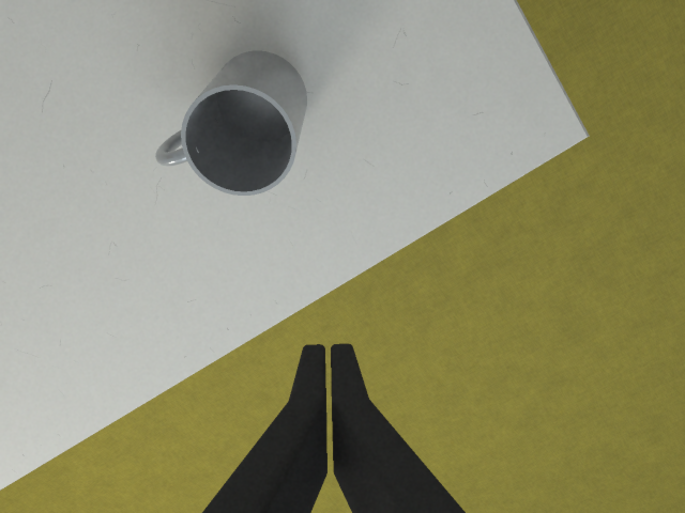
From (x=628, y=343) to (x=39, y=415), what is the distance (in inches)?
51.29

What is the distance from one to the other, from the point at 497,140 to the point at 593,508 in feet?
5.374

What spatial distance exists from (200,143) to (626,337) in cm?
131.8

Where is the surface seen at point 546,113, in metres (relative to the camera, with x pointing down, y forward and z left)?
(-0.117, 0.484, -0.166)

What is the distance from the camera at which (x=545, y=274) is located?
135.3cm

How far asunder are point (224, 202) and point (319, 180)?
0.289 ft

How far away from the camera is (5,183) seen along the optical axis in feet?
1.713

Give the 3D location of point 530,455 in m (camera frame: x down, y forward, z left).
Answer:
(0.556, 1.650, -0.523)

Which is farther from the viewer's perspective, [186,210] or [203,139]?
[186,210]

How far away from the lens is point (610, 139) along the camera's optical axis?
3.908 ft

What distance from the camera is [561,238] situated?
51.43 inches

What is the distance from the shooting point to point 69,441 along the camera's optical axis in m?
0.684

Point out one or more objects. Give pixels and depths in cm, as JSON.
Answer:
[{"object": "mug", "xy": [242, 125], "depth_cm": 48.9}]

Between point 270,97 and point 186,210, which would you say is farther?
point 186,210

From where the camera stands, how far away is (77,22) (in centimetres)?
45.4

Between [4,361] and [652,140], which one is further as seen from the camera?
[652,140]

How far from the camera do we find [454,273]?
1.355m

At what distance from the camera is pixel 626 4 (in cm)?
106.6
